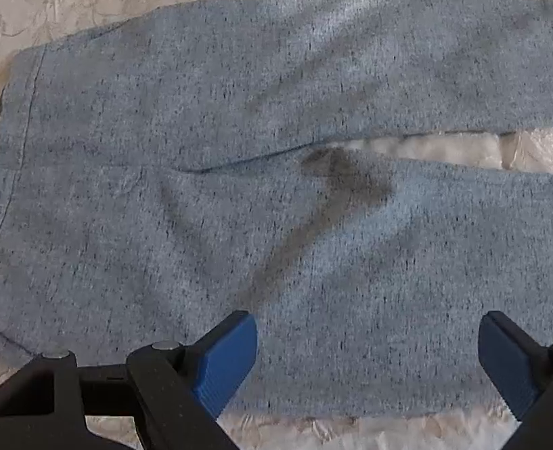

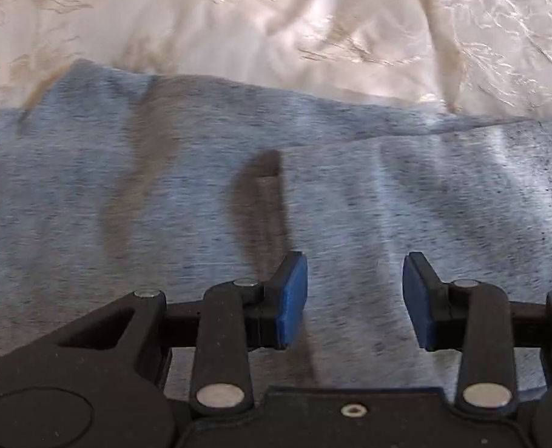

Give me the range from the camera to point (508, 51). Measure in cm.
28.1
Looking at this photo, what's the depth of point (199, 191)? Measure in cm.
25.7
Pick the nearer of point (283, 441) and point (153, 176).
point (283, 441)
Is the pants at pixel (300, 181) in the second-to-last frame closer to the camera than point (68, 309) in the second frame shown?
no
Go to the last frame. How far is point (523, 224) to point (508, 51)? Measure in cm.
13.5
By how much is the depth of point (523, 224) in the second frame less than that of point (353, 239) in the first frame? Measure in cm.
14.7
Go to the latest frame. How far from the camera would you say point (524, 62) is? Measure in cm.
27.9
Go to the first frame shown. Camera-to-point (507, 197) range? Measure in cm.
39.6
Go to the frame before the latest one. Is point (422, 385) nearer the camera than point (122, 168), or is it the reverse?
point (422, 385)
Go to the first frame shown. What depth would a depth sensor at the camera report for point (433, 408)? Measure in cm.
33.6
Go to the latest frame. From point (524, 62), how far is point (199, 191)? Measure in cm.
24.9
